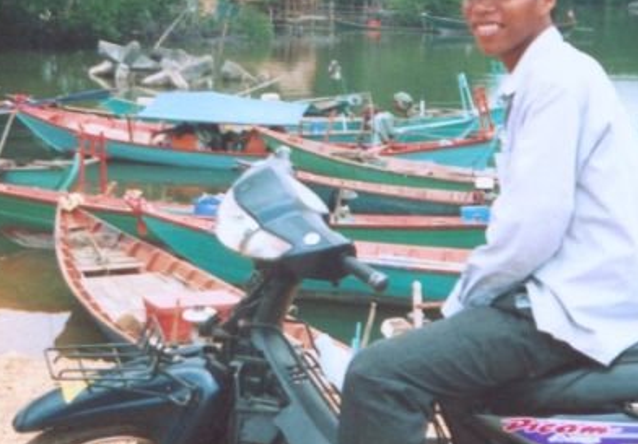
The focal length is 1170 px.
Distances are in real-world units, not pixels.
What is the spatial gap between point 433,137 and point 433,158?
3.60 m

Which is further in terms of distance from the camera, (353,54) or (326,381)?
(353,54)

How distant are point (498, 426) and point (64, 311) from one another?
11.8 m

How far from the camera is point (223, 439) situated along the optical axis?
3.07 meters

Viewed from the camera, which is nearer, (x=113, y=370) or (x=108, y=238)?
(x=113, y=370)

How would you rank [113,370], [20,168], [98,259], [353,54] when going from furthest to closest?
[353,54], [20,168], [98,259], [113,370]

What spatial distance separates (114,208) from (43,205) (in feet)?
4.83

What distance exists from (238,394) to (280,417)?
15 cm

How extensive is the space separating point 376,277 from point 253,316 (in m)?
0.40

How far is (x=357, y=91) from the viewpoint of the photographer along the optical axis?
143ft

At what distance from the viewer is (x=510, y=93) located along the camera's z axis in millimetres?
2652

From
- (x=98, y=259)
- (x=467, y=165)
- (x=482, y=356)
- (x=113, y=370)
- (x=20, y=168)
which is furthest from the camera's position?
(x=467, y=165)

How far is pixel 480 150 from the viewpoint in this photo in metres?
24.2

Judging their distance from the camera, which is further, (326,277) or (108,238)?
(108,238)

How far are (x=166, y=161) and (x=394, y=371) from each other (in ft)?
74.0

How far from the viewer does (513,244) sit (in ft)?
8.39

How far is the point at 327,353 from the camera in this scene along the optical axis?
3045mm

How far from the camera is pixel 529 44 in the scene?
9.11ft

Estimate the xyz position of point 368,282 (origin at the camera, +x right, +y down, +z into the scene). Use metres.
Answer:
(0.12, 0.14, 2.74)

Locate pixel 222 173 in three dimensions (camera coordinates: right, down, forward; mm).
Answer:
(-2027, -1021, 24471)

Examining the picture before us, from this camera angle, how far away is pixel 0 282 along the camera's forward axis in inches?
604

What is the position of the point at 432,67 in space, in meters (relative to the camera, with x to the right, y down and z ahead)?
(5.03, -6.87, 51.94)

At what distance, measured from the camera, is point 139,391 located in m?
3.01
